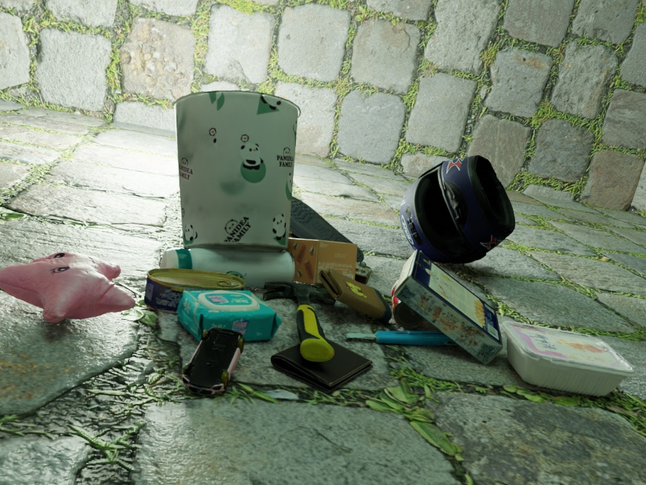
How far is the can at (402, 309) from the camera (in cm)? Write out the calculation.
Opposite edges: (392, 288), (421, 323)
True size across the view ≈ 8.0 cm
Size in the image = √((421 - 392)² + (323 - 288)²) = 45 px
Focal length ≈ 660 px
Depth = focal length · true size / size in the image = 660 · 8.0 / 45 = 117.3 cm
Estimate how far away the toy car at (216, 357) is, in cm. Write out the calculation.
Opposite edges: (227, 329), (198, 394)
True size across the view ≈ 8.6 cm
Size in the image = √((227 - 198)² + (394 - 329)²) = 71 px
Depth = focal length · true size / size in the image = 660 · 8.6 / 71 = 79.9 cm
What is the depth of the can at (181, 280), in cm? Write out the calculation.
Opposite edges: (145, 287), (244, 287)
True size across the view ≈ 14.9 cm
Size in the image = 244 - 145 = 99 px
Depth = focal length · true size / size in the image = 660 · 14.9 / 99 = 99.3 cm
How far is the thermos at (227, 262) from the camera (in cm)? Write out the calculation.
Opposite edges: (159, 263), (295, 270)
True size across the view ≈ 22.7 cm
Size in the image = √((295 - 159)² + (270 - 263)²) = 136 px
Depth = focal length · true size / size in the image = 660 · 22.7 / 136 = 110.2 cm
